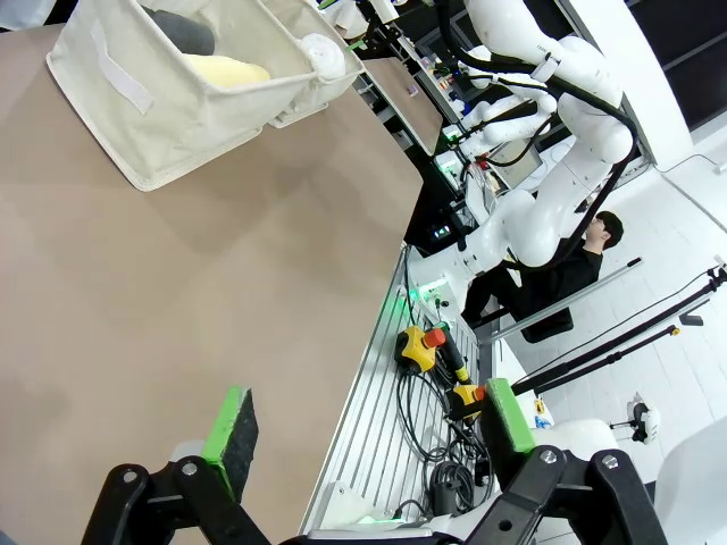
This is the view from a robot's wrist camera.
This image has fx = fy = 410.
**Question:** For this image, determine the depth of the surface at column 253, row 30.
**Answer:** 50.8 centimetres or so.

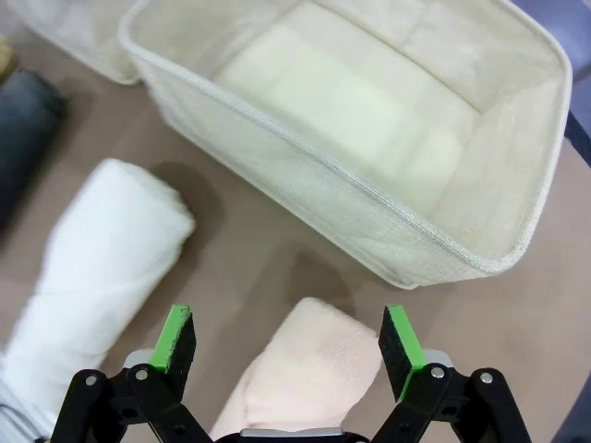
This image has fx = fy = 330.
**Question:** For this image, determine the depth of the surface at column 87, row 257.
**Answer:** 18.9 centimetres or so.

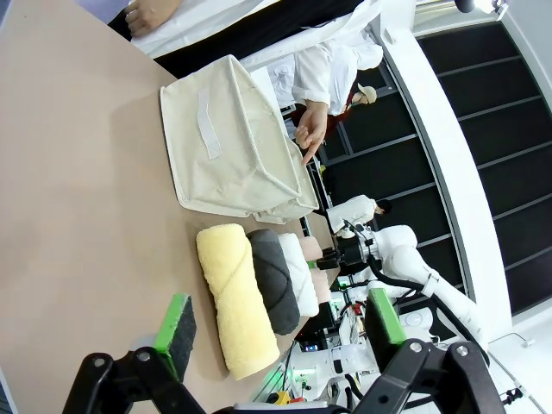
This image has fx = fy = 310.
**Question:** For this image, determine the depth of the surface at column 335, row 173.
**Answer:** 436.6 centimetres or so.

